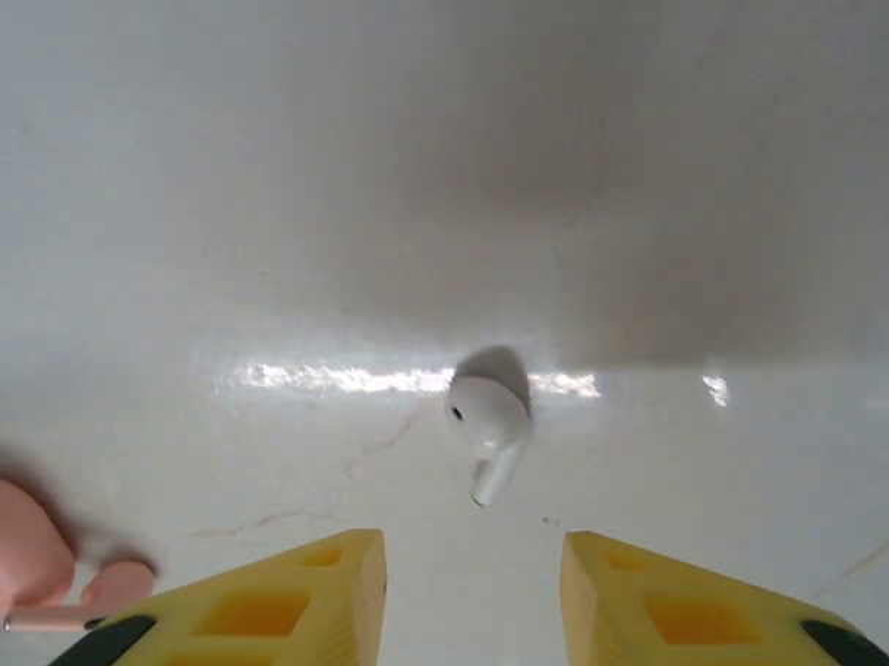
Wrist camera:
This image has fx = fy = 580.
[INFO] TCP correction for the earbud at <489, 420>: 0.3 centimetres right, 0.7 centimetres up
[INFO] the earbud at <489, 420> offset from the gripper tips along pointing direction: 3.0 centimetres
